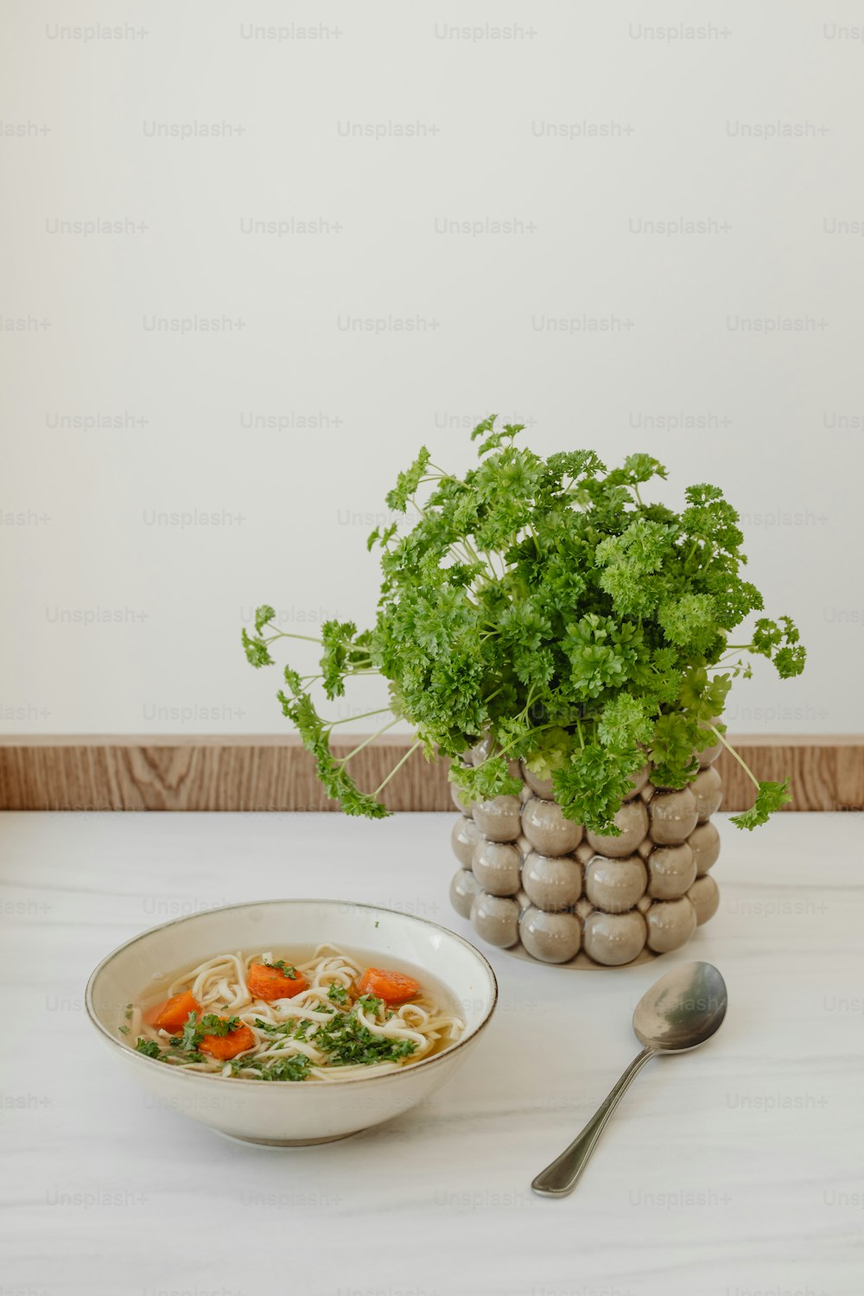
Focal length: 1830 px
The parsley bunch at (549, 630) is approximately 0.288m in width.
Taking its longest dimension, the bubble textured vase at (589, 873) measures about 0.147m.
